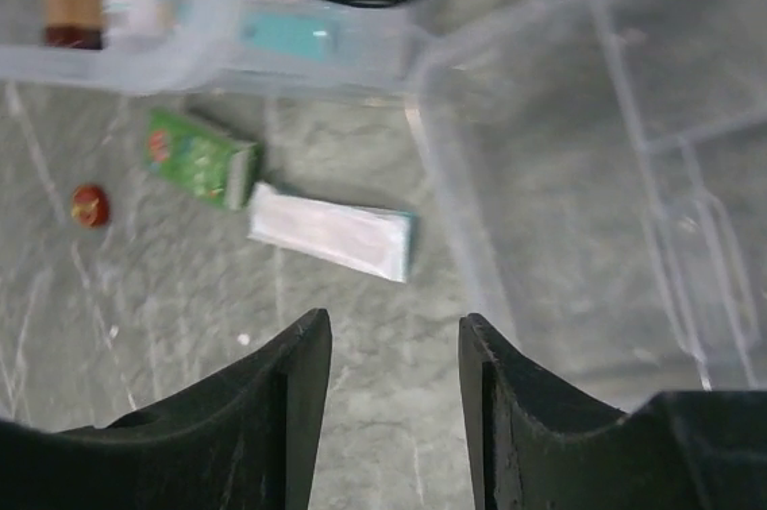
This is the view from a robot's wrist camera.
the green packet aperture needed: 3.3 cm
